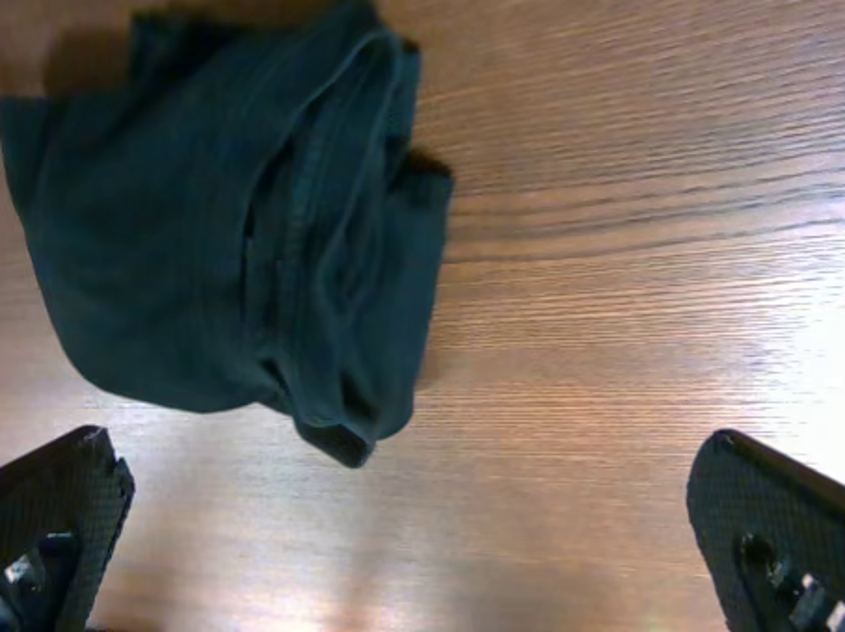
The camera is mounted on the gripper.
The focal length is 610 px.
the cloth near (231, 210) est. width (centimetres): 17
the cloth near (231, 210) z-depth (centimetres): 21
